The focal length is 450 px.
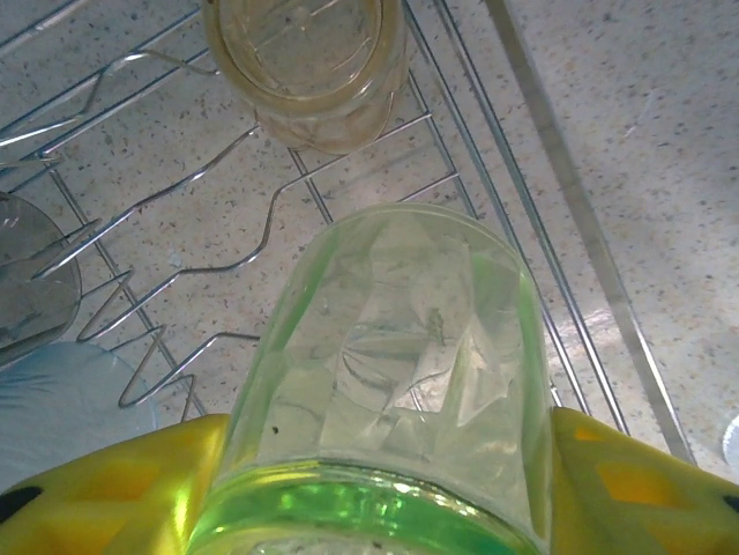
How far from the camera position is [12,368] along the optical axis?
0.201 m

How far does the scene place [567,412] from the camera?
8.4 cm

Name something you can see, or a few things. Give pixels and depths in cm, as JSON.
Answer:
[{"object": "green cup", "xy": [393, 382], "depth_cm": 7.4}, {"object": "orange cup", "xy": [306, 69], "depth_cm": 12.8}]

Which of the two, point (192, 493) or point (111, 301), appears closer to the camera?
point (192, 493)

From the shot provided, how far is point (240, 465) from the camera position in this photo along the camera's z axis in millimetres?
69

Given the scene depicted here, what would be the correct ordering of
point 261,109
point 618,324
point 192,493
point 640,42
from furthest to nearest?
point 618,324 → point 640,42 → point 261,109 → point 192,493

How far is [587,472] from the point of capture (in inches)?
2.63

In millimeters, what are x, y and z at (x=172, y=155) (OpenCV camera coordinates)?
(-104, -64, 237)

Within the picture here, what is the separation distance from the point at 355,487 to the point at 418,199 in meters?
0.191

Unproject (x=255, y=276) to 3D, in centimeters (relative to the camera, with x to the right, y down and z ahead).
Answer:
(-6.3, 0.0, 25.0)

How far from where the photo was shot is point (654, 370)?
25.1 centimetres

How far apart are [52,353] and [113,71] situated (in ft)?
0.480

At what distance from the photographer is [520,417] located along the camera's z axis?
3.02 inches

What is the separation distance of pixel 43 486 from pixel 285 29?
119 mm

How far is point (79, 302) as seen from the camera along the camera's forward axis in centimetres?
23.7

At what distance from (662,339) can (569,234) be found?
81 millimetres

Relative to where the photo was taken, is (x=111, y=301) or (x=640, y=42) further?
(x=111, y=301)

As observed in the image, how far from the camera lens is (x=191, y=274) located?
251 mm
